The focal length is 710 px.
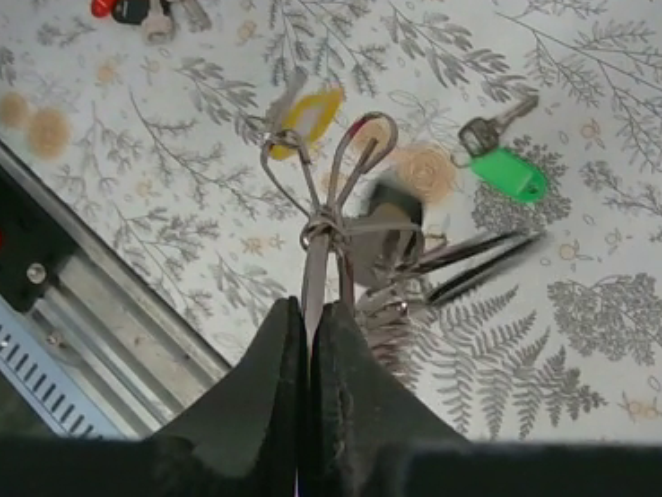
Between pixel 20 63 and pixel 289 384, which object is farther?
pixel 20 63

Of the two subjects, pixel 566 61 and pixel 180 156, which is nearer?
pixel 566 61

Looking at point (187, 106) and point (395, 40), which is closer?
point (395, 40)

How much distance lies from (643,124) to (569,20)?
0.08m

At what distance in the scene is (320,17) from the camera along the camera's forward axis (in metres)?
0.47

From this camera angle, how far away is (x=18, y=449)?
34mm

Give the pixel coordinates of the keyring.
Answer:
(338, 203)

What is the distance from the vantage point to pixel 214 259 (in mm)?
485

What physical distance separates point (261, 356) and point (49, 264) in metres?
0.45

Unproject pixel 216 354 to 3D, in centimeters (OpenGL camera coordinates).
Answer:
(-7.9, -7.2, -48.4)

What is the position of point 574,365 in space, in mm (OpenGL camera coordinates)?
(143, -68, -416)

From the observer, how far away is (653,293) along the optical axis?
0.40 meters

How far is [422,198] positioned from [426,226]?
18 mm

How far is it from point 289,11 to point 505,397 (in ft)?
0.94

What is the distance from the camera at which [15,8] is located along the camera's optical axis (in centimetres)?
54.0

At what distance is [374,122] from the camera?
1.488 feet

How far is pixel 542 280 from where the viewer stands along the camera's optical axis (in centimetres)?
42.2

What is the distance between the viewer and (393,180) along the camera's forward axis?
44.9 cm
